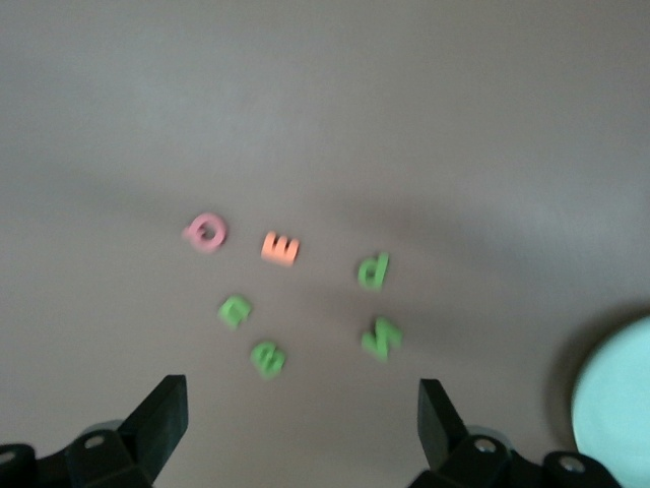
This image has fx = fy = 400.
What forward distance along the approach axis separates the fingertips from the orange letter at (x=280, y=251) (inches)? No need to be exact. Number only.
8
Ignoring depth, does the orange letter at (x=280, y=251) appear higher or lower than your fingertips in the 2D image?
higher
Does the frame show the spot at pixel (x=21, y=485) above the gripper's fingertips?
no
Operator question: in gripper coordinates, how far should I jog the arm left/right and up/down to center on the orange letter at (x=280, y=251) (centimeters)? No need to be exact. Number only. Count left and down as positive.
4, -4
